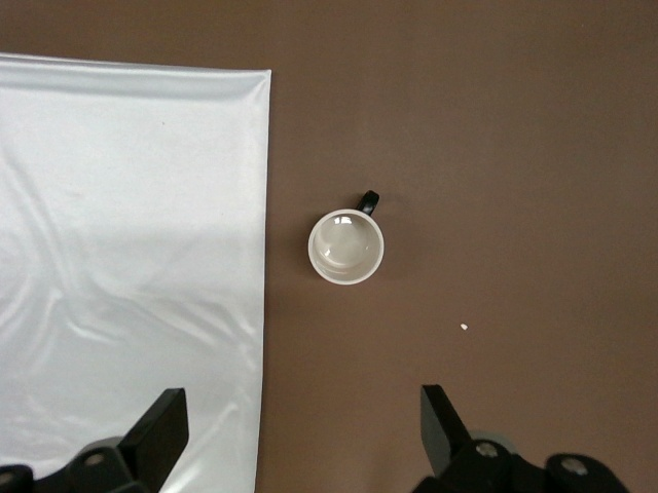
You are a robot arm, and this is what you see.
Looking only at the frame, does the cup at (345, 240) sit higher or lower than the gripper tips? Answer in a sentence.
In the frame, the cup at (345, 240) appears higher than the gripper tips.
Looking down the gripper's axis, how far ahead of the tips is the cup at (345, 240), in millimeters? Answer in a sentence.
The fingertips would draw even with the cup at (345, 240) after a forward move of 424 millimeters.
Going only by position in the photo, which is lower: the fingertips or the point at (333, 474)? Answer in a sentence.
In the photo, the point at (333, 474) appears lower than the fingertips.
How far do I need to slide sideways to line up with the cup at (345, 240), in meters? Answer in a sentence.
The TCP must translate sideways to align with the cup at (345, 240), by 0.036 meters to the right.
